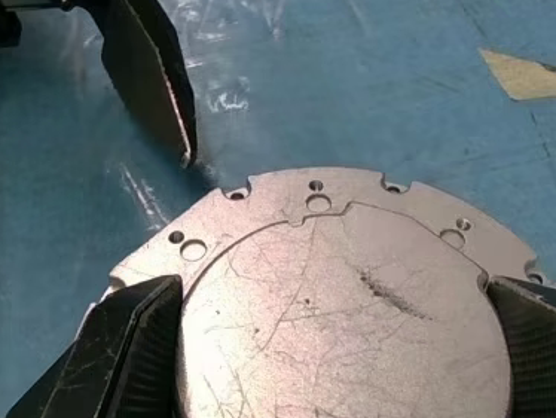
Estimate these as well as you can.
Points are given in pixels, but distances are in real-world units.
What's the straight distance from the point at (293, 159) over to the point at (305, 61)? Approximately 4.7 cm.
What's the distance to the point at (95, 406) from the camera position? Approximately 6.5 cm.
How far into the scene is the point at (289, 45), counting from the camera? Approximately 21.1 cm.
